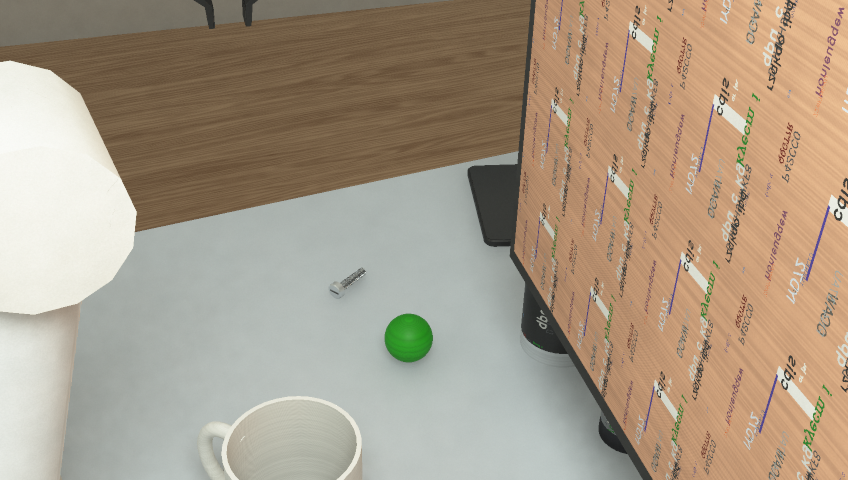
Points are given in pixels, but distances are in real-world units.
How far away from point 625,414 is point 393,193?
50.0 cm

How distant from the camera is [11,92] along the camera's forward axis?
0.380 m

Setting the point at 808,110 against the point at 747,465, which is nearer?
the point at 808,110

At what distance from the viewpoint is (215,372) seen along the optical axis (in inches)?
30.81

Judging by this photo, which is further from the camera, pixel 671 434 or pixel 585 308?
pixel 585 308

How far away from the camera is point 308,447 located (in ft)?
2.132

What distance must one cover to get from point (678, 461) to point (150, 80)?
2814 millimetres

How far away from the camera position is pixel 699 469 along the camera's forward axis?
47.8 cm

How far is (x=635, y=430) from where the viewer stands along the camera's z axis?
0.545m

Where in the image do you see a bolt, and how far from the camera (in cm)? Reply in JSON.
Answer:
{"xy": [347, 282], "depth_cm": 86.6}

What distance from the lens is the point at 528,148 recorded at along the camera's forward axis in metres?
0.647

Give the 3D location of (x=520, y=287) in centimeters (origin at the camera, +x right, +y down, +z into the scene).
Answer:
(8.8, 4.3, 88.2)

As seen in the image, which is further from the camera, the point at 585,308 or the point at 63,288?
the point at 585,308

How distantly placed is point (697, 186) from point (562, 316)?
207mm

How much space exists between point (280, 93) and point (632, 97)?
2594mm

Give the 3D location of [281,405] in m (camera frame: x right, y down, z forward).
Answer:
(-0.092, 0.107, 0.625)

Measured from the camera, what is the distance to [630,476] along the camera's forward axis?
700 mm

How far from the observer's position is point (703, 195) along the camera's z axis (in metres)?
0.437
